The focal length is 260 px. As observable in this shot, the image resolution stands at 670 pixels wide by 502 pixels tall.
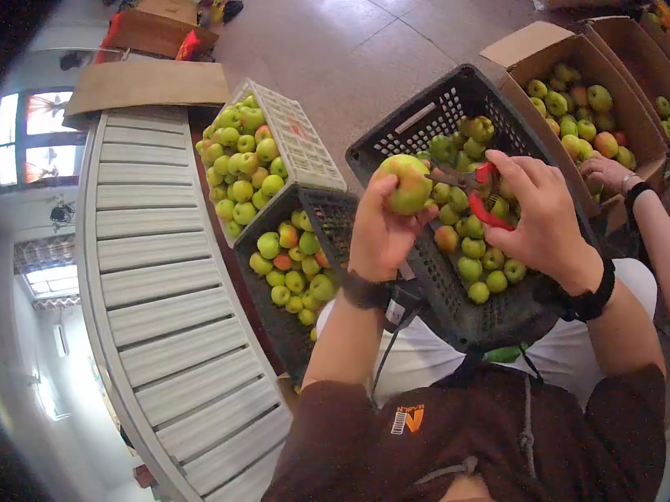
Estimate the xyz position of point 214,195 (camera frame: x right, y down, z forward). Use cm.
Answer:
(-42.3, -19.3, 81.3)

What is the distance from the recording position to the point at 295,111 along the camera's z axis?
36.64 inches

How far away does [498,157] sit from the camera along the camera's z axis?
7.79 inches

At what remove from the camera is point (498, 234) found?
0.210 meters

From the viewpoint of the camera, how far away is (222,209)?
30.56 inches

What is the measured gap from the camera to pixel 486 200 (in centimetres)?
21.3

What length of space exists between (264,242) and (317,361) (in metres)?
0.490

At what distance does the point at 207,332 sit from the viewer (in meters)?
0.842

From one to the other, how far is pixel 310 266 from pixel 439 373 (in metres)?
0.490

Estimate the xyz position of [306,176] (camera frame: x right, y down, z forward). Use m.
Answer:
(-0.083, -0.210, 0.706)

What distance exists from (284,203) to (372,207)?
491 millimetres

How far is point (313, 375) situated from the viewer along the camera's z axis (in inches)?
13.35

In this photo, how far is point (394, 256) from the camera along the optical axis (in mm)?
285

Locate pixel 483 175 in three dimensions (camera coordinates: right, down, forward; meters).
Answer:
(0.140, -0.075, 0.211)

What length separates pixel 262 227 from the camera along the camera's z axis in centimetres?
76.6
